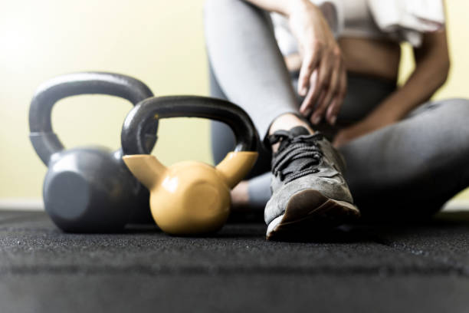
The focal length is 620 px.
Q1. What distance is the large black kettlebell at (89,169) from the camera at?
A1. around 958 mm

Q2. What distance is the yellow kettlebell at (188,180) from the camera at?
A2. around 888 mm

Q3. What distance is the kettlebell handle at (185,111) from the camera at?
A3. around 927 mm

